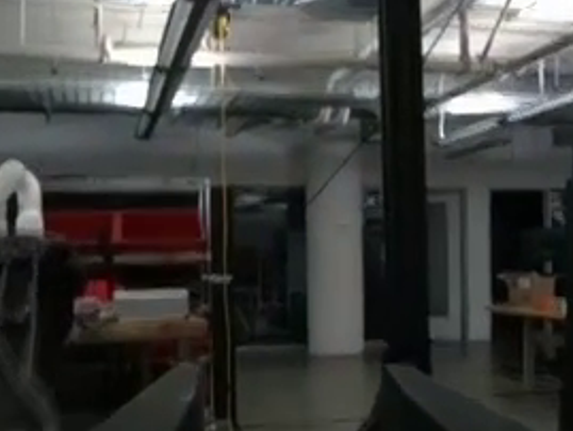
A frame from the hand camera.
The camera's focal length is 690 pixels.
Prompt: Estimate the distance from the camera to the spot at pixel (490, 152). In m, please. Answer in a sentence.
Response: The distance between the camera and the spot at pixel (490, 152) comes out to 5.74 metres.

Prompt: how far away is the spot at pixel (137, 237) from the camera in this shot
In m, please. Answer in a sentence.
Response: The distance from the camera to the spot at pixel (137, 237) is 3.58 metres.

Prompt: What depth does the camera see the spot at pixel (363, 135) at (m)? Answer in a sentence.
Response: From the lens, the spot at pixel (363, 135) is about 5.84 metres away.

